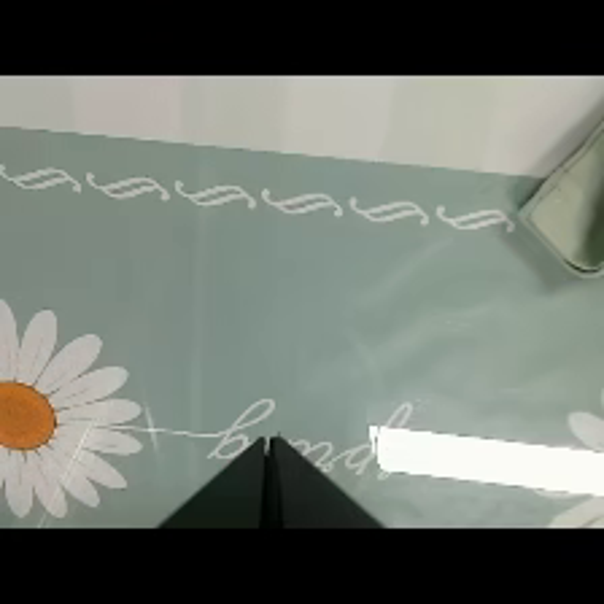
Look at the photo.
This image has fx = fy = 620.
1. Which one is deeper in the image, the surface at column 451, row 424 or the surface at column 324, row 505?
The surface at column 451, row 424.
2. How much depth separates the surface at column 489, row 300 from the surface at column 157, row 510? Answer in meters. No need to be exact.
About 0.06 m.
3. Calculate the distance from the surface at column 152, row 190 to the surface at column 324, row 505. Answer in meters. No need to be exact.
About 0.17 m.
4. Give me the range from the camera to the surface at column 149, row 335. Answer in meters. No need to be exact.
About 0.30 m.
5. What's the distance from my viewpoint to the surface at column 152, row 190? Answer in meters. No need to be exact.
About 0.27 m.
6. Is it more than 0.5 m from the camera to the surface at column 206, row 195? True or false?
False.
